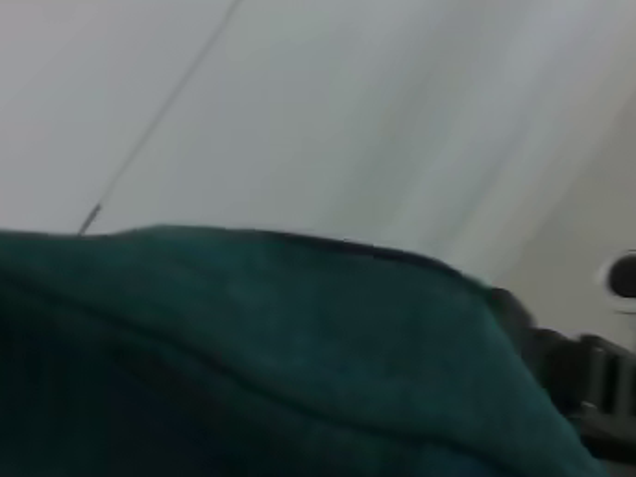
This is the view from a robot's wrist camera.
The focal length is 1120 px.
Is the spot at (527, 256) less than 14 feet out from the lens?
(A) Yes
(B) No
(A) Yes
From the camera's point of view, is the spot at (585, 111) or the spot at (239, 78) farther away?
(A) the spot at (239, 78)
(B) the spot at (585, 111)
(B) the spot at (585, 111)
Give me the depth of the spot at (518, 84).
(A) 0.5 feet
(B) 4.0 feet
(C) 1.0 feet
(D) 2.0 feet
(B) 4.0 feet
